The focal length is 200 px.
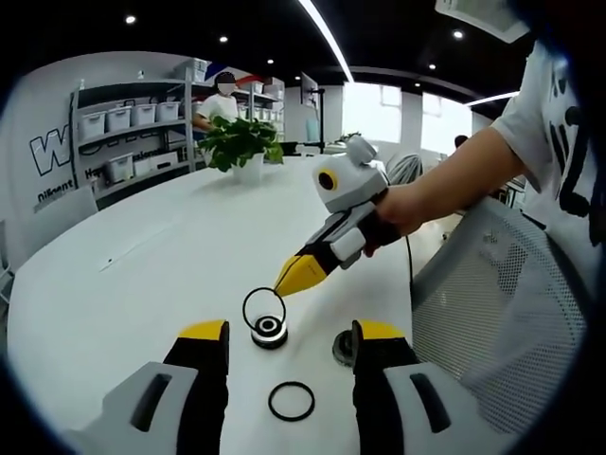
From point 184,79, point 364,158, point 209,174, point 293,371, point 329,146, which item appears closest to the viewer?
point 293,371

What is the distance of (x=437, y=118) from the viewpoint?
3.820 meters

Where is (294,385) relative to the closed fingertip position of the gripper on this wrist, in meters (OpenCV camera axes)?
(-0.008, 0.097, 0.044)

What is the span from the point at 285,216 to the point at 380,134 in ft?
17.554

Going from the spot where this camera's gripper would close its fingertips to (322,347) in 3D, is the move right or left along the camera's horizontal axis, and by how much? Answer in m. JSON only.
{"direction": "right", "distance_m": 0.024}

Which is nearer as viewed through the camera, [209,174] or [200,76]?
[209,174]

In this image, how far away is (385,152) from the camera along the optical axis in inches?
188.16

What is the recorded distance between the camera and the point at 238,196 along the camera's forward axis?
666 mm

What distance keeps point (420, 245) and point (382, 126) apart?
411.1 centimetres

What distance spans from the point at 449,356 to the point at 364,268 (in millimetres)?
209

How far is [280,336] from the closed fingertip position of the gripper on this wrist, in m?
0.102

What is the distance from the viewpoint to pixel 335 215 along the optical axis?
0.257 meters

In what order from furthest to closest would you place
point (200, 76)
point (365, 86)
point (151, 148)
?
point (365, 86) → point (151, 148) → point (200, 76)

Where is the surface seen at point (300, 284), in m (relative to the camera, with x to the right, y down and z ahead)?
(0.002, 0.049, 0.180)

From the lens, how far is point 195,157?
7.418 feet

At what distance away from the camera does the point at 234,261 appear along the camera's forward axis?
34.7 centimetres

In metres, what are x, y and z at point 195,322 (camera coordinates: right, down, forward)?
(-0.137, 0.121, 0.221)

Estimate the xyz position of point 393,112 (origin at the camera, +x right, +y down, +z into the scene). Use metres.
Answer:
(2.544, -3.188, 4.274)

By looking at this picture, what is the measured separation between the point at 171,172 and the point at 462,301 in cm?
308.5

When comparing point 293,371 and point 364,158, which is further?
point 364,158

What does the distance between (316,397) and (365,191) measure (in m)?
0.220

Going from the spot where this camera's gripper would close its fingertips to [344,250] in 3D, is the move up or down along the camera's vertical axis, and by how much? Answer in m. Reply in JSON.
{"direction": "up", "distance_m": 0.040}

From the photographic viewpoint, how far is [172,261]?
1.097 ft

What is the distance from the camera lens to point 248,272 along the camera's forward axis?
0.320 meters

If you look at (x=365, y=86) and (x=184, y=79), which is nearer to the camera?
(x=184, y=79)

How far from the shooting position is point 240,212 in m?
0.545

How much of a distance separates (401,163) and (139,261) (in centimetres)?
124.7
